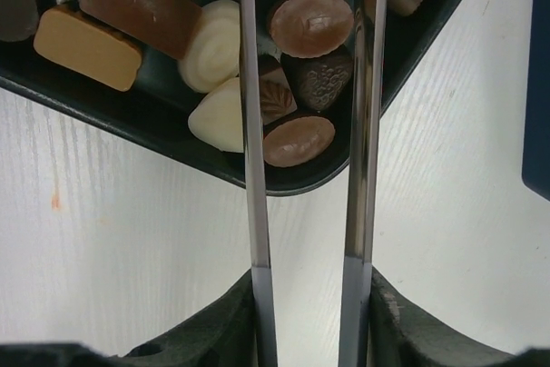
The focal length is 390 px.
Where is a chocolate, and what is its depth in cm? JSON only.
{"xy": [319, 76], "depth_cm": 17.2}
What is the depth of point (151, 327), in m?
0.236
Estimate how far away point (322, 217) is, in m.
0.236
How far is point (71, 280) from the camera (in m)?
0.201
